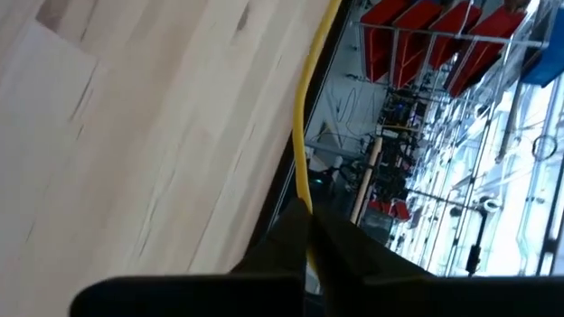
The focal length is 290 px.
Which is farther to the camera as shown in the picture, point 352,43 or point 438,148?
point 438,148

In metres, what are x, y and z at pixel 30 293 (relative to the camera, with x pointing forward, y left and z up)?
(0.167, 0.145, -0.078)

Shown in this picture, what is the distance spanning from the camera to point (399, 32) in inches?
108.95

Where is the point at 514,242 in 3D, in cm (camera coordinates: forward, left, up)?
(306.4, -246.1, -88.9)

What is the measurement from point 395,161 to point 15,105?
9.069 ft

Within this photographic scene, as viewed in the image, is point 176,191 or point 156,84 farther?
point 176,191

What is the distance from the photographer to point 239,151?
0.340 meters

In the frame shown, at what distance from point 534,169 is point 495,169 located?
33.4cm

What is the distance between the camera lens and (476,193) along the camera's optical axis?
335.7 centimetres

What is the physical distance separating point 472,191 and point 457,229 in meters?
0.473

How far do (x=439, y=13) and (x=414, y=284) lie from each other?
323.3 cm

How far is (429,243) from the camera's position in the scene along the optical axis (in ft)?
11.408

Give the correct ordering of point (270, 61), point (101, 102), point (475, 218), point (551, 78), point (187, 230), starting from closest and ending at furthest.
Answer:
point (101, 102) → point (187, 230) → point (270, 61) → point (551, 78) → point (475, 218)

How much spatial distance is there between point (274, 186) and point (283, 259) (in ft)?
1.308

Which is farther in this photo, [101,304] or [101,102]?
[101,102]

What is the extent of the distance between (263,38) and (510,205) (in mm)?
3827

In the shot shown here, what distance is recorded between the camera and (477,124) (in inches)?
137.06

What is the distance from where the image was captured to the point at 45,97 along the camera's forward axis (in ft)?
0.479

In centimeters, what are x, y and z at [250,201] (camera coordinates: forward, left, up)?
(41.1, 4.4, -6.1)

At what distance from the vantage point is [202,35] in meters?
0.232

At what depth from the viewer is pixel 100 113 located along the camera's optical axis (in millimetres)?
175

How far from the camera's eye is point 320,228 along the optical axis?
0.282 feet

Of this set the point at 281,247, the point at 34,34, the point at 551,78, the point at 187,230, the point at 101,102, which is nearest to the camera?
the point at 281,247
